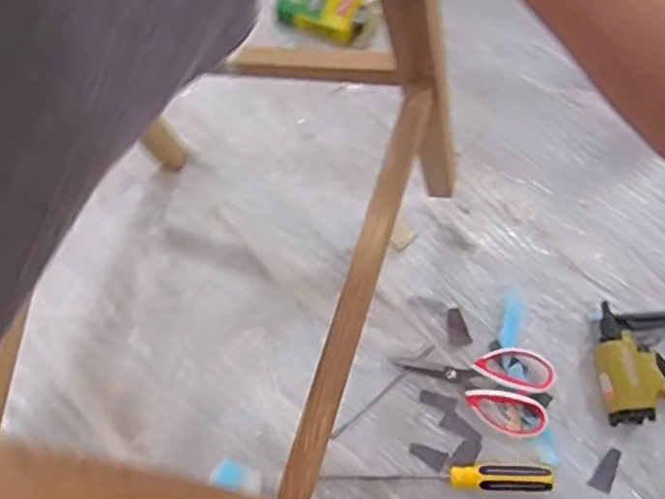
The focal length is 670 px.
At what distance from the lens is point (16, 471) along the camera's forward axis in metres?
0.176

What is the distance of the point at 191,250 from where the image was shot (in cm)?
84.4

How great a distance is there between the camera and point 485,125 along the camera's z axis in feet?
3.007

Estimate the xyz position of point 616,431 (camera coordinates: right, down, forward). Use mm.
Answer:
(329, 211, 787)

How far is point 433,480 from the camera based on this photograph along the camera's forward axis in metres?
0.768

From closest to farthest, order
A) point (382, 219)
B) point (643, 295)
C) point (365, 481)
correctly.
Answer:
1. point (382, 219)
2. point (365, 481)
3. point (643, 295)

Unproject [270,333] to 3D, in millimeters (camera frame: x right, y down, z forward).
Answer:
(-76, 102, 819)

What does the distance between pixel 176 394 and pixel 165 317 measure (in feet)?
0.311

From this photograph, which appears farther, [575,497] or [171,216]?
[171,216]

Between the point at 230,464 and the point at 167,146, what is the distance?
395 mm

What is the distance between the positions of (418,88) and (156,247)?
42.4 cm

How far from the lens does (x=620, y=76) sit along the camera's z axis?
0.357 metres

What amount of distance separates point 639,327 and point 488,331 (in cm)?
18.1

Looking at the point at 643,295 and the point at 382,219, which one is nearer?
the point at 382,219

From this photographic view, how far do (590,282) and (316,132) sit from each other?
0.402m

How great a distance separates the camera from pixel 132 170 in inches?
33.94

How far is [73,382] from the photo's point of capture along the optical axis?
77.7 cm

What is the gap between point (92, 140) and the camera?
5.84 inches

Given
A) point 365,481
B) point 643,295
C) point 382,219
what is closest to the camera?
point 382,219

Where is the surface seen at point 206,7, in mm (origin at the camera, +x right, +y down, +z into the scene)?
(-32, -62, 172)

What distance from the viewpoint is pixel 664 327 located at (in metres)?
0.825

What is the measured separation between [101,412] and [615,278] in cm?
64.3

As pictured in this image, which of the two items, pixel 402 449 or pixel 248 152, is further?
pixel 248 152
